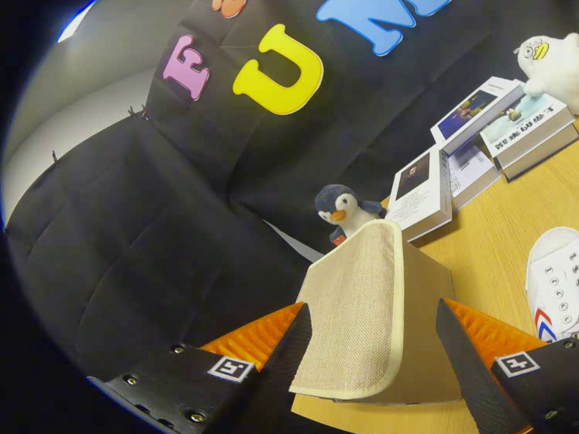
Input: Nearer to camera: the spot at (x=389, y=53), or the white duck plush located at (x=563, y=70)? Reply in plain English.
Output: Depth-wise, of the spot at (x=389, y=53) and the white duck plush located at (x=563, y=70), the nearer is the white duck plush located at (x=563, y=70).
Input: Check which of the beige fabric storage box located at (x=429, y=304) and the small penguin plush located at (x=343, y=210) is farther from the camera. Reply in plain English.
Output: Between the small penguin plush located at (x=343, y=210) and the beige fabric storage box located at (x=429, y=304), the one that lies farther from the camera is the small penguin plush.
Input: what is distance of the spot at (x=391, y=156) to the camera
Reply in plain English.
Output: Relative to the camera, the spot at (x=391, y=156) sits at a depth of 81.9cm.
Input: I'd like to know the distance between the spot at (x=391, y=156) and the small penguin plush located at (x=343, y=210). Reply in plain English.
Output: The actual distance between the spot at (x=391, y=156) and the small penguin plush located at (x=343, y=210) is close to 39.2cm.
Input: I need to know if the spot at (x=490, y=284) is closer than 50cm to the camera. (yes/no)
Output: Yes
